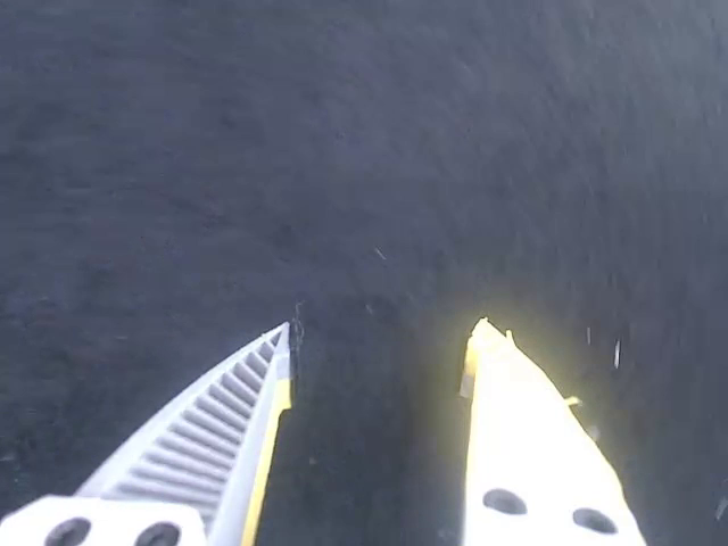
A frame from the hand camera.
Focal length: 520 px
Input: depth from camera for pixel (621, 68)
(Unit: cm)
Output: 20.6cm
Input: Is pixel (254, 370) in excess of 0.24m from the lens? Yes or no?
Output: no
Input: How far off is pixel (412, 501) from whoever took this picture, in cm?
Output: 18.6cm
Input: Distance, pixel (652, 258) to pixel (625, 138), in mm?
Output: 52mm
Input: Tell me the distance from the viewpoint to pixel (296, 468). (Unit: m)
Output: 0.169m
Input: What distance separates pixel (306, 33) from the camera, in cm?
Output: 15.8cm
